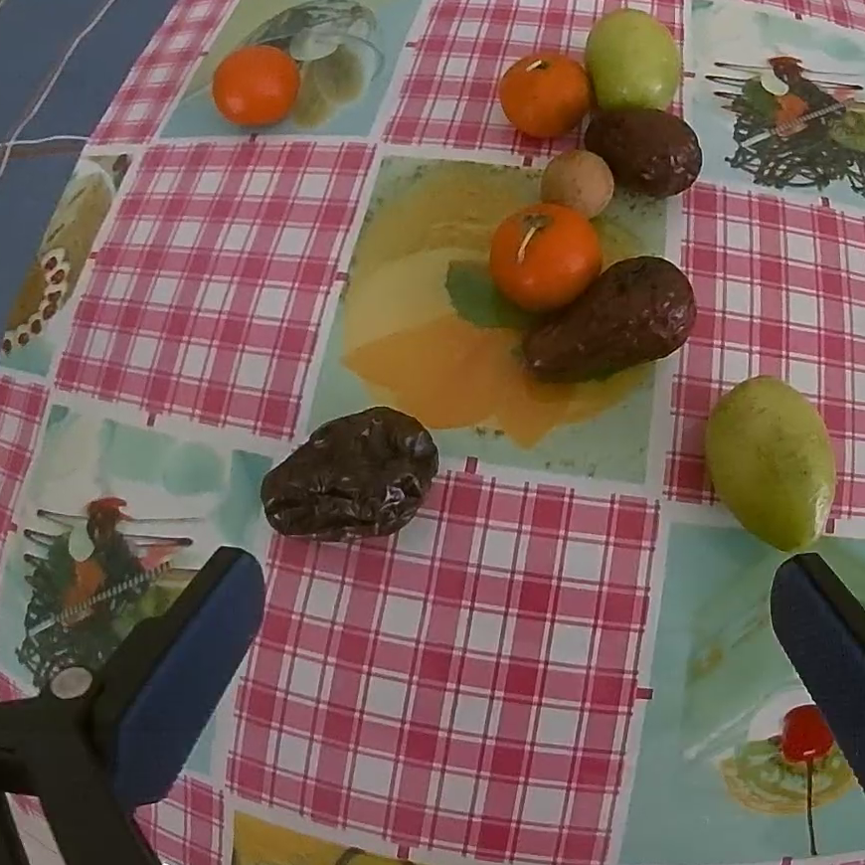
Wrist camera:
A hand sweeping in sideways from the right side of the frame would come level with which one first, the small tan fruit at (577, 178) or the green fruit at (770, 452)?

the green fruit

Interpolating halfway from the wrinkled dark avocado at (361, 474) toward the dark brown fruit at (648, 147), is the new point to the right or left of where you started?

right

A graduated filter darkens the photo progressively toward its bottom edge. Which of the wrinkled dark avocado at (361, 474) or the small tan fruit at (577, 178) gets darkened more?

the wrinkled dark avocado

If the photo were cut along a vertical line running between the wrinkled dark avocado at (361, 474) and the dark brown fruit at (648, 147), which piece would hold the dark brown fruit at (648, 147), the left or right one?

right

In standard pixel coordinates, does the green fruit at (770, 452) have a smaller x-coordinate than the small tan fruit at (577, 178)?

no

